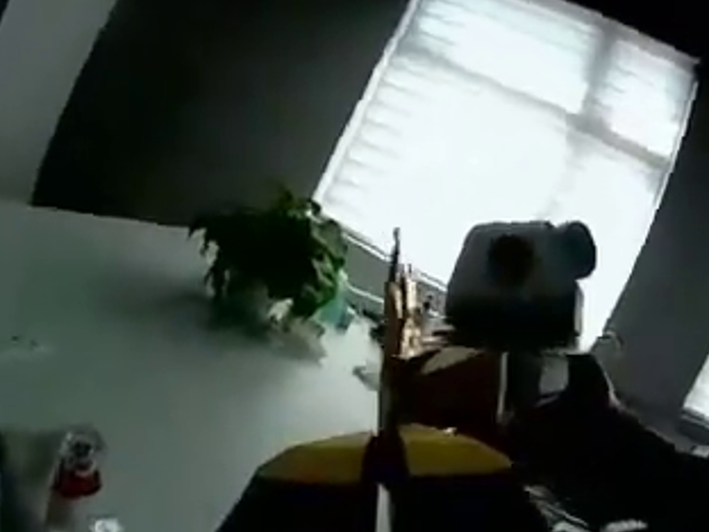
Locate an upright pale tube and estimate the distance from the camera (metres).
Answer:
(26, 483), 0.267 metres

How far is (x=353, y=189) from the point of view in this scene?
2.701m

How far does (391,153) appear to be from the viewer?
2.631 metres

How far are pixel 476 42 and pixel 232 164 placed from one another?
164.4 cm

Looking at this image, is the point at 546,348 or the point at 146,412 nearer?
the point at 546,348

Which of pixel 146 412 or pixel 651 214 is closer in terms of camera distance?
pixel 146 412

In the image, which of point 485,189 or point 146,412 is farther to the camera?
point 485,189

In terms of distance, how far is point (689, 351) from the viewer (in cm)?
205.7

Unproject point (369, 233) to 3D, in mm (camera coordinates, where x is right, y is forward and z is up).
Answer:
(82, 2670, 183)

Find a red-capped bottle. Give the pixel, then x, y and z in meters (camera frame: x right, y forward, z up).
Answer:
(80,464), at (-0.213, 0.311, -0.164)

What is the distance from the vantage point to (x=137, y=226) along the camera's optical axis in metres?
1.426

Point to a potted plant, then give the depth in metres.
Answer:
(273, 260), 1.108 metres

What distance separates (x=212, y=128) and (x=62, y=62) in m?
1.100

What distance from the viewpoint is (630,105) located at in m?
2.184

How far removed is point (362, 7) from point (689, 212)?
223.9 cm

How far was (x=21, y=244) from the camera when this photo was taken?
860 mm

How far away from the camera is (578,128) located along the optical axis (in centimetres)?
229.2

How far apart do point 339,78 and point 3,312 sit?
240.9cm

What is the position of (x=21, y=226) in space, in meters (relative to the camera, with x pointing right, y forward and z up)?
(-0.789, 0.937, 0.070)

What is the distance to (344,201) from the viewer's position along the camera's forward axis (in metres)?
2.715
